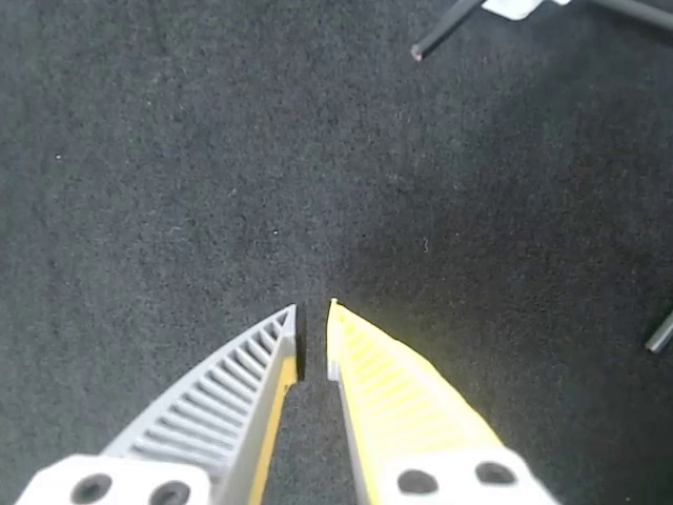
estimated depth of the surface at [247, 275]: 15.2 cm.
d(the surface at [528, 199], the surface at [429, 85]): 4.5 cm.
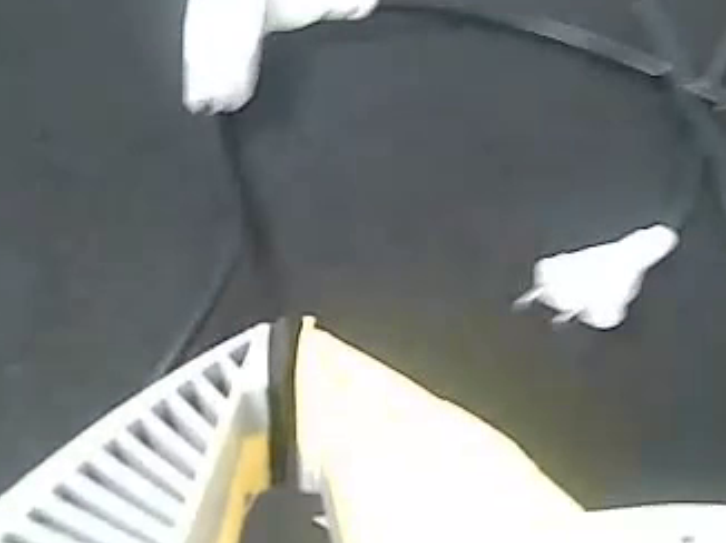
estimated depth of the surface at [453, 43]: 34.1 cm.
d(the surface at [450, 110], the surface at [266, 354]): 21.9 cm.
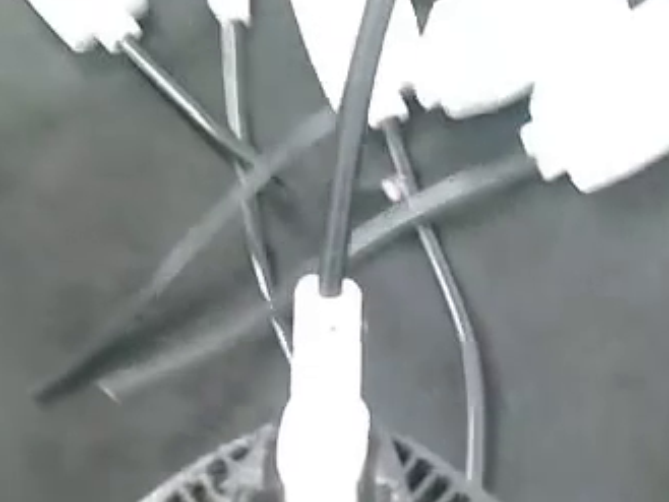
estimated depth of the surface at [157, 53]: 28.2 cm.
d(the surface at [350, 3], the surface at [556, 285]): 9.4 cm.
